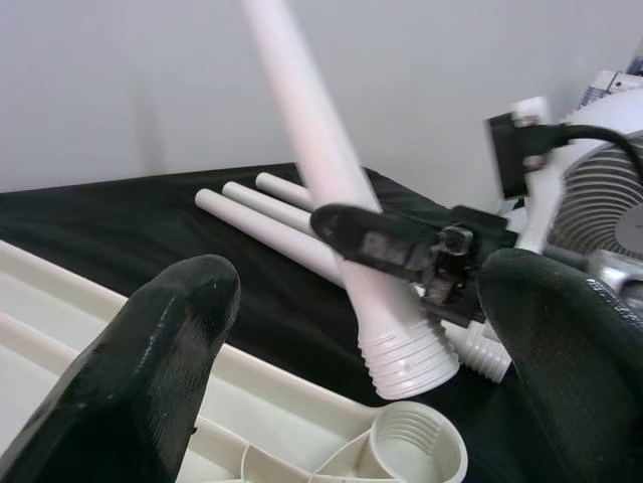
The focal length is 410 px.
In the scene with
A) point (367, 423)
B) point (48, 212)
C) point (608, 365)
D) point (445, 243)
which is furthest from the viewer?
point (48, 212)

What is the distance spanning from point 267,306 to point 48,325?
0.159 metres

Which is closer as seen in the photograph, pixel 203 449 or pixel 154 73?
pixel 203 449

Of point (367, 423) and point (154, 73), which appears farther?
point (154, 73)

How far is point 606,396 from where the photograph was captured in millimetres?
62

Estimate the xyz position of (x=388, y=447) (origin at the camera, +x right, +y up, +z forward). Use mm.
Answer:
(34, -113, 224)

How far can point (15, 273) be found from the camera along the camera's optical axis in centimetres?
30.3

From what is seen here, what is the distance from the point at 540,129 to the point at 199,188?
0.456m

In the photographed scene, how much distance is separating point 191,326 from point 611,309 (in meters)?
0.071

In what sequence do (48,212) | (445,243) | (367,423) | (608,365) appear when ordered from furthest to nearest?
(48,212) > (367,423) > (445,243) > (608,365)

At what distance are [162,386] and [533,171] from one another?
17.8 cm

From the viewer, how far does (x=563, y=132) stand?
0.180 m

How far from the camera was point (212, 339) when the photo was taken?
0.274 ft

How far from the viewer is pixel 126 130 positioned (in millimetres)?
493

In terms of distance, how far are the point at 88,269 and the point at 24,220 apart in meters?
0.117

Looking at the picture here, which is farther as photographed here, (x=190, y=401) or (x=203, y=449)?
(x=203, y=449)

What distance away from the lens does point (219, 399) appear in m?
0.245

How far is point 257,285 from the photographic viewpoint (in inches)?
15.01

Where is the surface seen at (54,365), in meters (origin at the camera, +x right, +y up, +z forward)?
(-0.167, -0.076, 0.249)

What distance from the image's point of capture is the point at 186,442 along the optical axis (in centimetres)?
7.6

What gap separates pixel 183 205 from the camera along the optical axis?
502 mm

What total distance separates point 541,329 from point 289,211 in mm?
430

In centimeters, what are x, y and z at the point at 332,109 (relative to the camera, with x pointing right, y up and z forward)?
(0.3, 7.4, 22.6)
